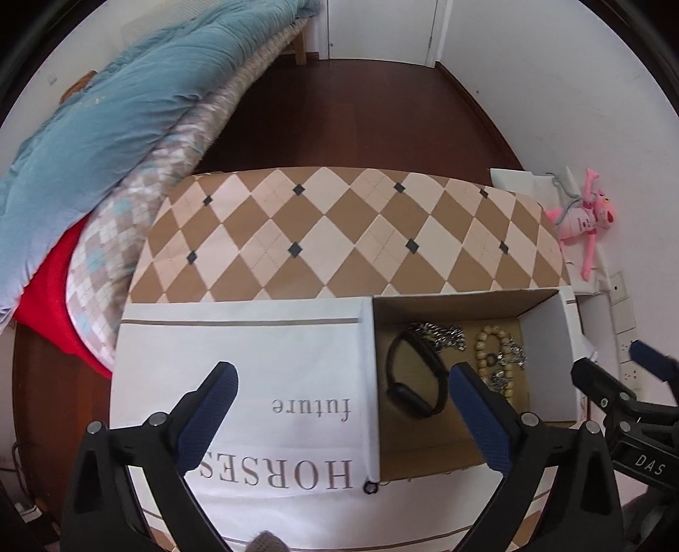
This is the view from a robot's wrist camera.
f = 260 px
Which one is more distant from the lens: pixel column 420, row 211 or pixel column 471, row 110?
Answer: Pixel column 471, row 110
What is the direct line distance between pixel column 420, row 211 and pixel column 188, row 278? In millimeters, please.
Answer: 272 mm
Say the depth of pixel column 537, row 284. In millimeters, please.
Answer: 250 mm
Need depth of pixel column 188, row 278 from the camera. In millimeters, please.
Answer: 249 mm
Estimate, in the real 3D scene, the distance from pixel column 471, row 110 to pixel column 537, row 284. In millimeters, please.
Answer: 1564 mm
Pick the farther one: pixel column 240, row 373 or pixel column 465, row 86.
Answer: Pixel column 465, row 86
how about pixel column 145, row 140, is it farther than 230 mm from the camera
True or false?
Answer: True
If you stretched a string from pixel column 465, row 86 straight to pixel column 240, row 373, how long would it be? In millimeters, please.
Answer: 1937 mm
